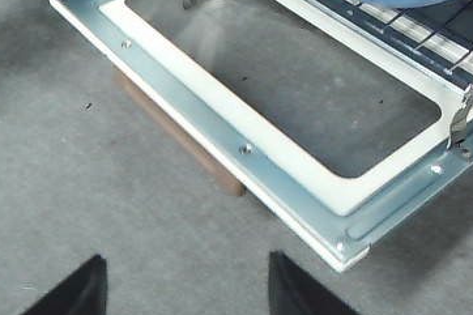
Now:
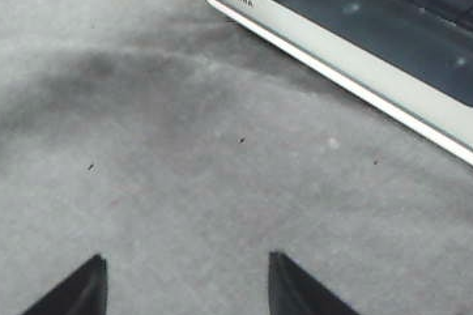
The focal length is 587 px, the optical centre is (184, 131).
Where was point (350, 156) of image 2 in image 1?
[355, 96]
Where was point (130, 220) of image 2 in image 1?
[129, 159]
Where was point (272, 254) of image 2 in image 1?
on the gripper
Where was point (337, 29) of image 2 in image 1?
out of view
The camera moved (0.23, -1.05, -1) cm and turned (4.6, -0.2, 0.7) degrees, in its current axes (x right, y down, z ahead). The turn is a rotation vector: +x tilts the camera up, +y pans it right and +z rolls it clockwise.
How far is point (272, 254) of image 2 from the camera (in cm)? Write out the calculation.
Same point in image 1: it moves with the camera, so can't triangulate
Depth by eye ≈ 13.1 cm
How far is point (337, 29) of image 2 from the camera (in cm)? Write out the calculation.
Same point in image 1: out of view, so can't triangulate
Depth by eye ≈ 41.2 cm
